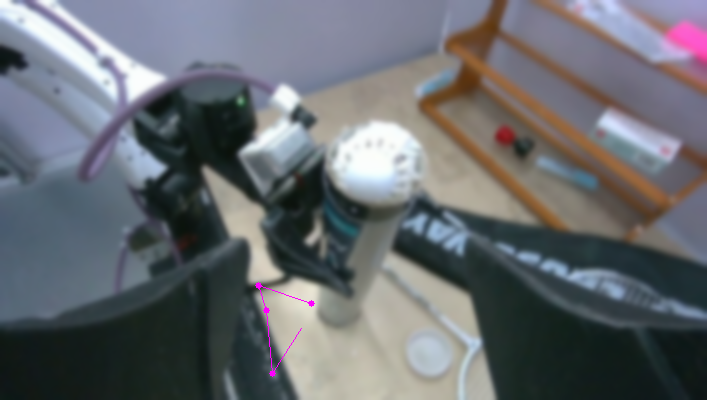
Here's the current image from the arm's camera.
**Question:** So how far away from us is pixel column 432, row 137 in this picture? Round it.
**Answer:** 31 inches

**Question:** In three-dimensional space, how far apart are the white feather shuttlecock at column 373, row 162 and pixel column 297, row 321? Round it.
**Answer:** 17 inches

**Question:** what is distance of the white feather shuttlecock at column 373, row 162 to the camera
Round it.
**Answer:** 7 inches

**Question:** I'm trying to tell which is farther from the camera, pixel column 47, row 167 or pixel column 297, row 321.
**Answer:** pixel column 47, row 167

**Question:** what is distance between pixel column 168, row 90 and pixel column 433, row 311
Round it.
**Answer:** 18 inches

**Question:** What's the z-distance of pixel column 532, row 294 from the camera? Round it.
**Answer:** 4 inches

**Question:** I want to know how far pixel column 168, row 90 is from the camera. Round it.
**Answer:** 12 inches

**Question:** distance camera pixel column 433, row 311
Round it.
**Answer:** 22 inches

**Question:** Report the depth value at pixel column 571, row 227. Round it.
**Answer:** 26 inches

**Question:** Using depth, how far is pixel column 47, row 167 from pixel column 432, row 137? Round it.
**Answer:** 31 inches

